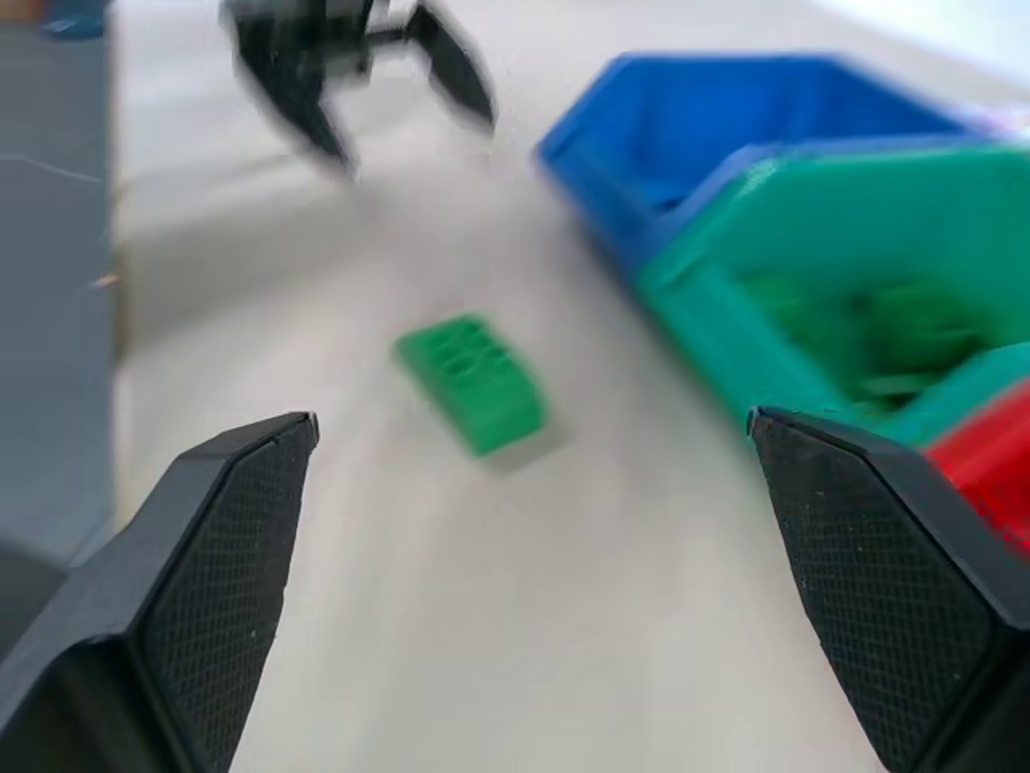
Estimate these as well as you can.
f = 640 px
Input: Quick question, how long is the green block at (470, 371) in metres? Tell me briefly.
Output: Estimated 0.056m.
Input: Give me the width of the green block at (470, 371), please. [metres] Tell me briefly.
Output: Just about 0.034m.
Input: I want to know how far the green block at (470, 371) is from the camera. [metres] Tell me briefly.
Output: Roughly 0.238m from the viewpoint.
